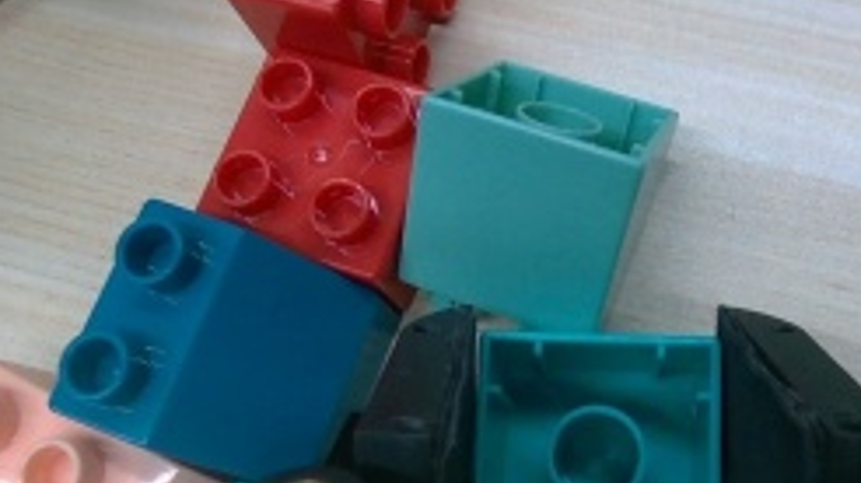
Would the left-right distance between the blue block at (211, 334) and the pink block at (15, 481) start shrinking if the blue block at (211, 334) rolled toward the right of the picture? -> no
If motion from the blue block at (211, 334)'s position to the light-teal block at (537, 204)'s position continued one more equal step, would it end up to the right or left of the light-teal block at (537, 204)? -> right
Were the photo printed and hung upside down on a wall, which of the teal block at (596, 463) or the blue block at (211, 334) would be seen nearer the floor? -> the blue block
With pixel x growing to the right, is the x of the pink block at (15, 481) minus the x of the light-teal block at (537, 204) positive or negative? -> negative
